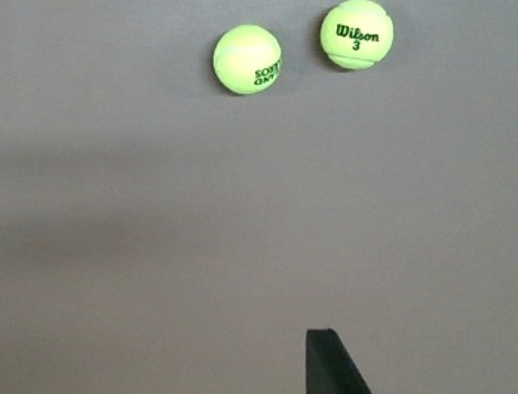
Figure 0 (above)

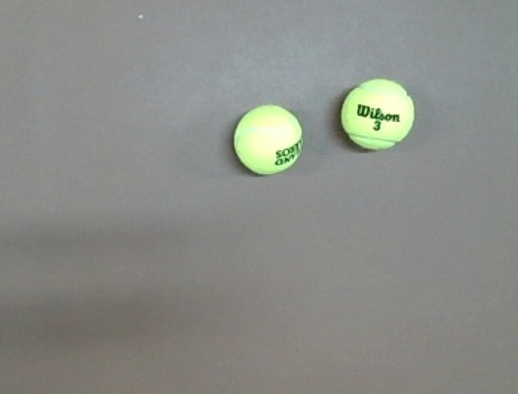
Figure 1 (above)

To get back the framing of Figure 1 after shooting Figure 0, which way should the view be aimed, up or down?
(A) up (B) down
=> A
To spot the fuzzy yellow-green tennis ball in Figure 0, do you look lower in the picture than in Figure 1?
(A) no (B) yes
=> A
